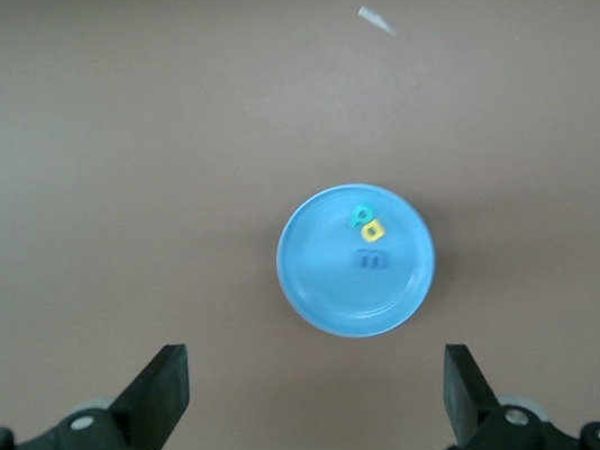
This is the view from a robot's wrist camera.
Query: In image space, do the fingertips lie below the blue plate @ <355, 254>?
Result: Yes.
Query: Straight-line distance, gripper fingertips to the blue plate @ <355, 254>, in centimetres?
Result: Around 40.3 cm.
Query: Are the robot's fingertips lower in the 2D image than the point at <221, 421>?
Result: No.
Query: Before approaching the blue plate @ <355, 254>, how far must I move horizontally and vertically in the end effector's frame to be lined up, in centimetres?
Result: 2.3 cm right, 5.8 cm down.
